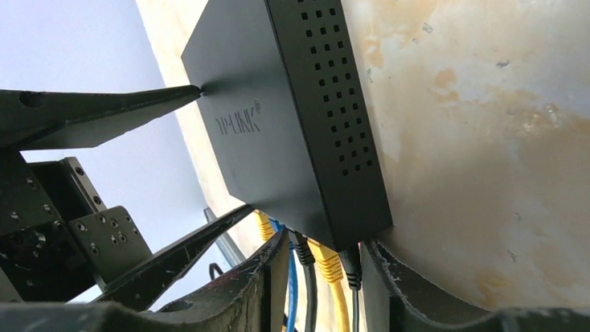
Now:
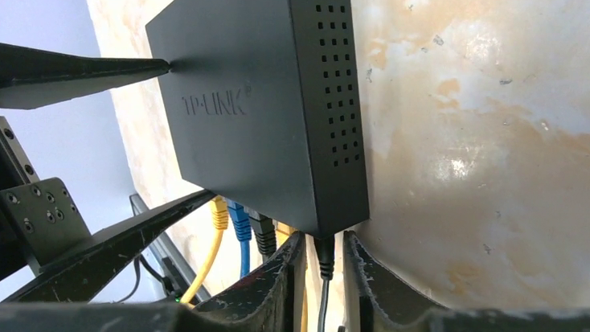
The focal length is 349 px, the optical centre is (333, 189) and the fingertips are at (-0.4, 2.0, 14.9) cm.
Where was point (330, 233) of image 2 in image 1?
[350, 243]
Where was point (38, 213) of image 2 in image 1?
[104, 238]
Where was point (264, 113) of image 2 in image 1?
[274, 128]
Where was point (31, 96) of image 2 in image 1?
[88, 134]
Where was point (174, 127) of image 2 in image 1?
[215, 147]
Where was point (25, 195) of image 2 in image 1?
[92, 223]
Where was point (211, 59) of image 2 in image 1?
[228, 80]
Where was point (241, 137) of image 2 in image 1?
[262, 153]
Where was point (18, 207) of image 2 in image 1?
[86, 234]
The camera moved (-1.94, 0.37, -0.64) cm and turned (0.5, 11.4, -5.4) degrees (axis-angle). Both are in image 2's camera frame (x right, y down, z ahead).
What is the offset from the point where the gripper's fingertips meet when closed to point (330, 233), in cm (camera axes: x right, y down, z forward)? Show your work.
In image 1: (350, 243)
Lens distortion: small
Without the rotation = (350, 243) rotated by (-0.5, -11.4, 5.4) degrees = (275, 245)
Parallax in x = 275 - 330 = -55 px
Pixels from centre = 275 - 333 = -58 px
Depth = (focal length · move right - pixels from centre · move ahead) / parallax = (349 · (-1.94) - (-58) · (-0.64)) / (-55) = (-677.06 - 37.12) / (-55) = -714.18 / (-55) = 13.0 cm
Right of the camera = (x - centre x) · depth / focal length = (330 - 333) · 13.0 / 349 = -0.1 cm
Down from the camera = (y - centre y) · depth / focal length = (233 - 189) · 13.0 / 349 = 1.6 cm
From the fingertips = (right, down, depth) - fingertips = (-0.1, 1.6, 13.0) - (-0.4, 2.0, 14.9) = (0.3, -0.4, -1.9) cm
Is that point where the fingertips would close? maybe
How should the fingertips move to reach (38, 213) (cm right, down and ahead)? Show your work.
In image 1: (104, 238)
Lens distortion: small
Without the rotation = (104, 238) rotated by (-0.5, -11.4, 5.4) degrees = (-17, 221)
Parallax in x = -17 - 38 = -55 px
Pixels from centre = -17 - 333 = -350 px
Depth = (focal length · move right - pixels from centre · move ahead) / parallax = (349 · (-1.94) - (-350) · (-0.64)) / (-55) = (-677.06 - 224) / (-55) = -901.06 / (-55) = 16.4 cm
Right of the camera ≈ -14.1 cm
Down from the camera ≈ 1.1 cm
From the fingertips = (right, down, depth) - fingertips = (-14.1, 1.1, 16.4) - (-0.4, 2.0, 14.9) = (-13.7, -0.9, 1.5) cm
Is that point where the fingertips would close? no
